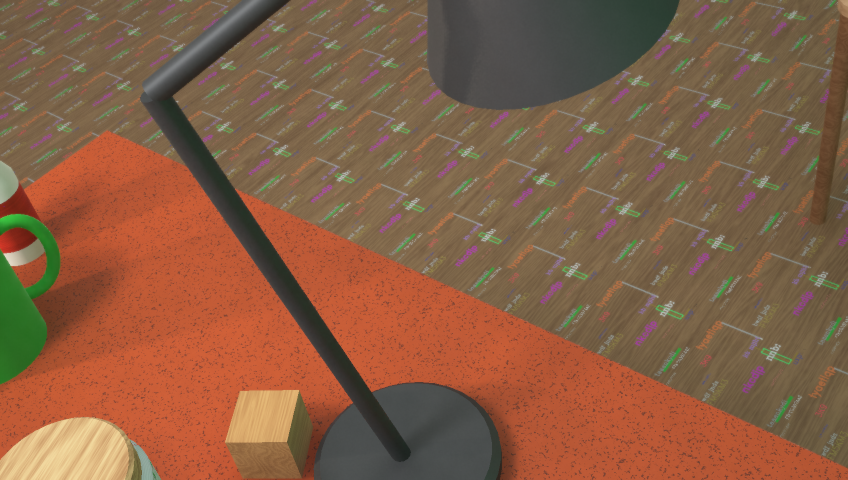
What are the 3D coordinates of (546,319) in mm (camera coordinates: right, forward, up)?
(215, 1745, -139)

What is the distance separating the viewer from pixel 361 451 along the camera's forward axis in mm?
615

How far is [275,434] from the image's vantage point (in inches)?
23.94

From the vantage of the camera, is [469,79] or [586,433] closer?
[469,79]

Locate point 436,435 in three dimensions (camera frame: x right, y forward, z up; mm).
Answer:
(8, 616, -121)

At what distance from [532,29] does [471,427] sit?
30.7cm

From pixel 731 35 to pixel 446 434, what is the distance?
190.1 centimetres

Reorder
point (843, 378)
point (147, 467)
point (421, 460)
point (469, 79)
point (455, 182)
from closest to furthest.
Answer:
point (469, 79), point (147, 467), point (421, 460), point (843, 378), point (455, 182)

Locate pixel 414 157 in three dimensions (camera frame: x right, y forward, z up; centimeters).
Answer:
(-2.0, 213.5, 17.7)

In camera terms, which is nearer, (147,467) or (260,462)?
(147,467)

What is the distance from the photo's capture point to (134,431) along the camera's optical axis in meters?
0.678

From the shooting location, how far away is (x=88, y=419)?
51.2 cm

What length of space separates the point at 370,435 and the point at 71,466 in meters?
0.193

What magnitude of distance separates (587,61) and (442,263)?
150.6cm

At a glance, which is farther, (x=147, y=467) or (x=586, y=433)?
(x=586, y=433)

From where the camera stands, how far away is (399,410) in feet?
2.080

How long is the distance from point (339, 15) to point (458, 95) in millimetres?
2284

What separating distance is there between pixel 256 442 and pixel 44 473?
0.471ft

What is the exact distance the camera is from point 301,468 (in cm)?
62.9

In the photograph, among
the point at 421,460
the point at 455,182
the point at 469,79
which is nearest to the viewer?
the point at 469,79

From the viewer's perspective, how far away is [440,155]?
6.977ft

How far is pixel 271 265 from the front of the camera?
1.580 ft

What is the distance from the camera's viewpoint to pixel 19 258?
32.31 inches
